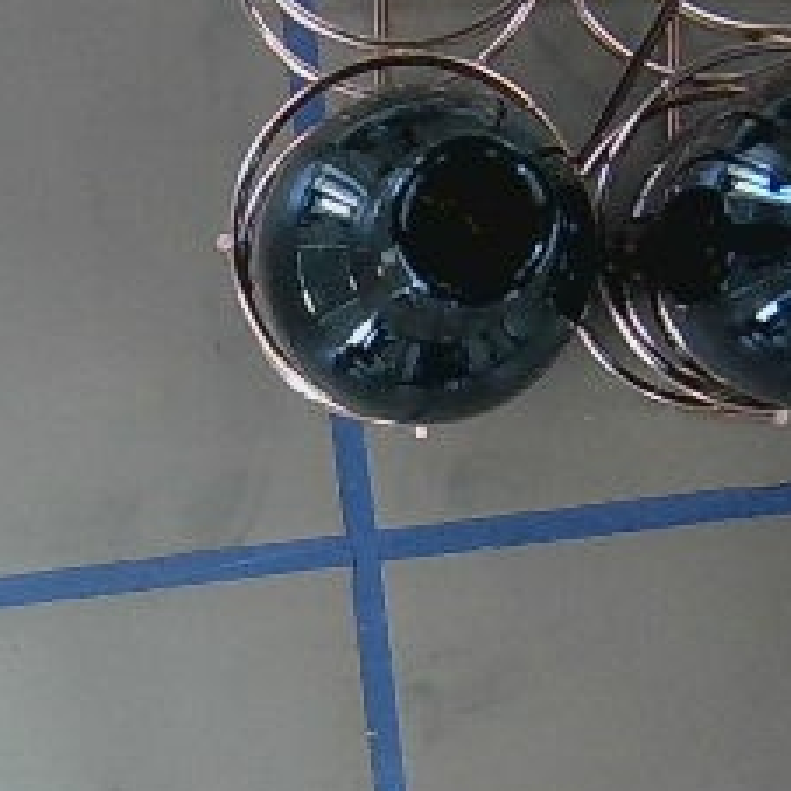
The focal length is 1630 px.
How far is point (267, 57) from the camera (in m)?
0.495
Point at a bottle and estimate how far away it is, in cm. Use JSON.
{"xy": [425, 260], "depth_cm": 24.8}
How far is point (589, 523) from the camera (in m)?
0.504
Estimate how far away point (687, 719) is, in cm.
50.8
